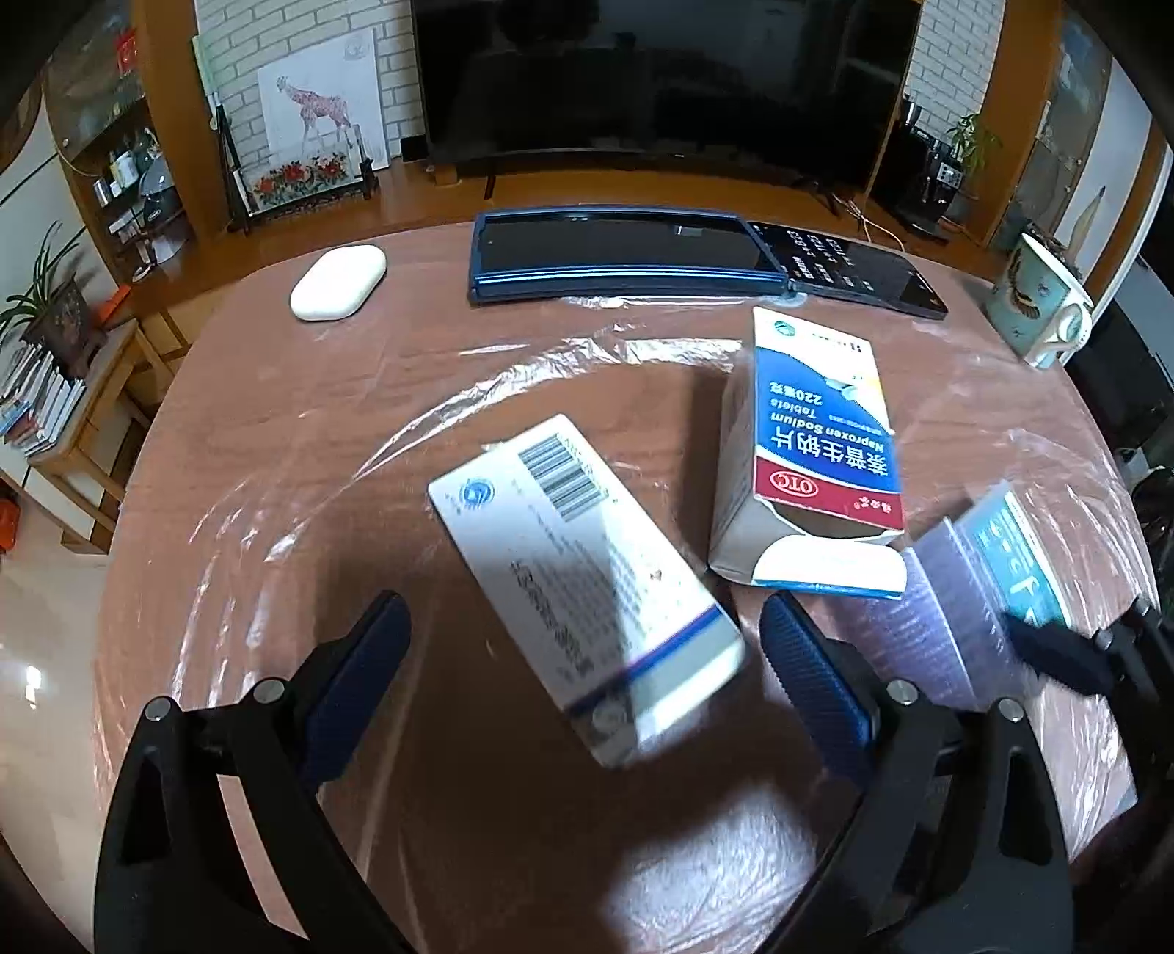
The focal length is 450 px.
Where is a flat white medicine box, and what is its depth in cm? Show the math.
Position in the image: (580, 580)
Endpoints: (512, 639), (662, 533)
Size in the image = √((662 - 512)² + (639 - 533)²) = 184 px
Actual size ≈ 4.9 cm
Depth = focal length · actual size / size in the image = 450 · 4.9 / 184 = 12.0 cm
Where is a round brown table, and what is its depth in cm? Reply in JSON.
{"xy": [294, 441], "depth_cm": 15.6}
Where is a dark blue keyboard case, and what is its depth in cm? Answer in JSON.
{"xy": [624, 250], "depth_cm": 19.6}
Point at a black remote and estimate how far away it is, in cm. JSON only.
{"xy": [859, 272], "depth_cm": 22.1}
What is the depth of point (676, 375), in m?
0.175
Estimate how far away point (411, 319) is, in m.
0.192
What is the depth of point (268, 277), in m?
0.223
